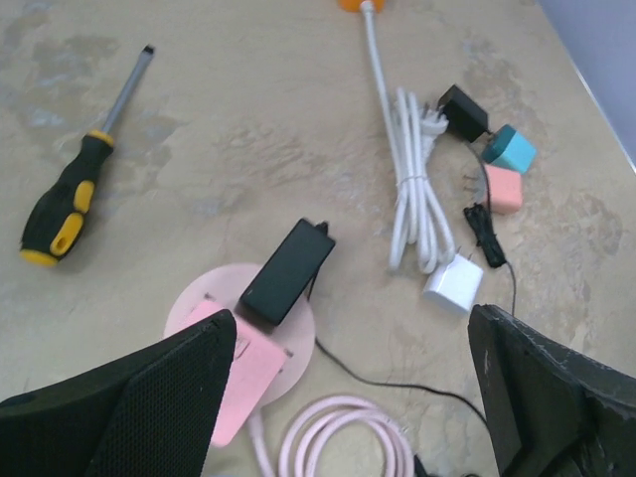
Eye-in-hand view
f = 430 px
Query: The white plug at x=453, y=283, left or right of the fingertips, and how much?
Result: 69 mm to the right.
Query: Should the TCP slide left or right to align with the black adapter plug at x=289, y=270?
Result: Left.
Query: Give me the range from the camera to the screwdriver.
Result: 275 mm.
Query: Figure out whether the screwdriver lies left or right of the hand.
Result: Left.
Query: Moving forward 200 mm along where it's aimed, does the hand stay short of the black adapter plug at x=289, y=270?
Result: No.
